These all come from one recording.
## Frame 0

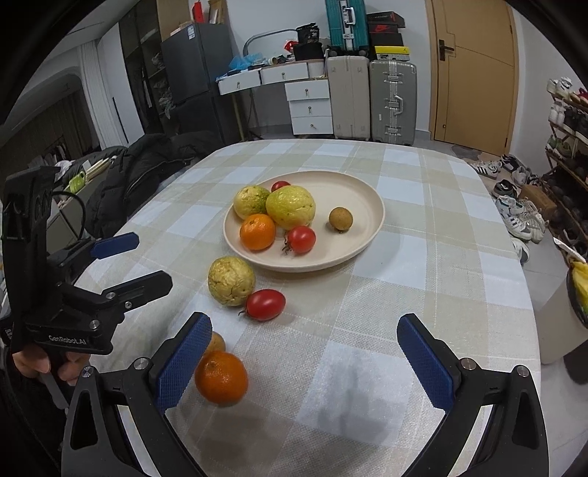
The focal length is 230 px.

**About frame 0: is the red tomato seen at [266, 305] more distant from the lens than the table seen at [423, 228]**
No.

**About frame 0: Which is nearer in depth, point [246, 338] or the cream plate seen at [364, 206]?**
Point [246, 338] is closer.

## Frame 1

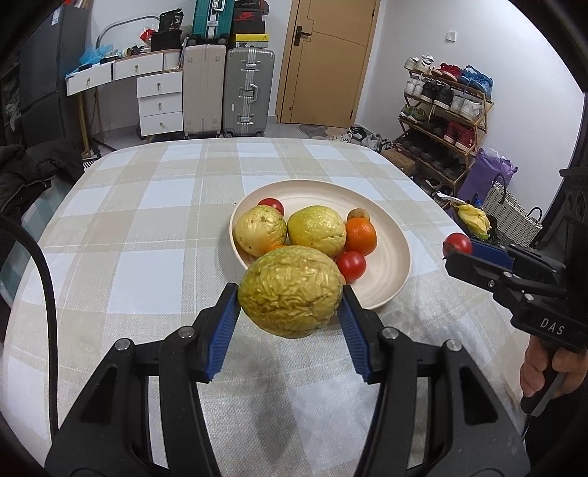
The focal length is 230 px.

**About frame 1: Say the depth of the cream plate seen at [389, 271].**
Approximately 26.5 cm.

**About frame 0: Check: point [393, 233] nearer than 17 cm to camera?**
No.

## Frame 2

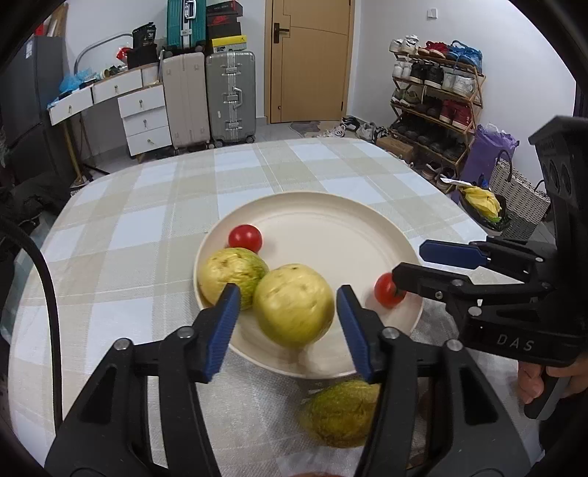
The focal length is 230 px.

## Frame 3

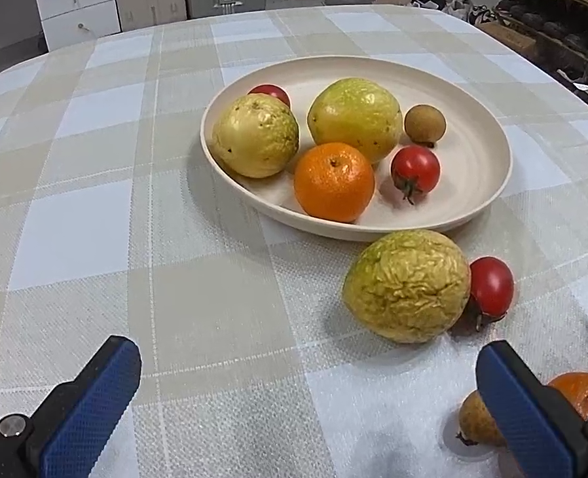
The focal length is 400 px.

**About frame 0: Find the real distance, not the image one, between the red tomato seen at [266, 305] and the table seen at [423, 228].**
~21.3 cm

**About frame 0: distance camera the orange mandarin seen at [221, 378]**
It's about 13.1 cm away.

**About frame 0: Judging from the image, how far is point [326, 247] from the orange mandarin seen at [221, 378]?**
About 17.3 cm, straight-line.

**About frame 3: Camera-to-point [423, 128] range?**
Estimated at 28.8 cm.

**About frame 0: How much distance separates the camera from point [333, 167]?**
I'd estimate 40.0 cm.

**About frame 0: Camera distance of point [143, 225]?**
It's roughly 35.4 cm from the lens.

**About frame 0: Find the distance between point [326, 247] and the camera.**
Its depth is about 25.1 cm.

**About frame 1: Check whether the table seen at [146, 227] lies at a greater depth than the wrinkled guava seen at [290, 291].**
Yes.

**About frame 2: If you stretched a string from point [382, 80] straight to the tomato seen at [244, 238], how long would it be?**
My estimate is 253.6 cm.

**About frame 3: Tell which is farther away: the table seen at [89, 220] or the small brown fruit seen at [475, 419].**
Farther: the table

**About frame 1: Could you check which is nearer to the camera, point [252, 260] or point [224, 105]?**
Closer: point [252, 260]

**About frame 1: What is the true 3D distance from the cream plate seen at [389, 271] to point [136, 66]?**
Close to 212.1 cm.

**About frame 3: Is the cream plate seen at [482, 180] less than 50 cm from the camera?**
Yes.

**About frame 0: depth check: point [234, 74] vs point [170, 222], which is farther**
That's point [234, 74].

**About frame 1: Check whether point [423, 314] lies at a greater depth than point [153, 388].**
Yes.

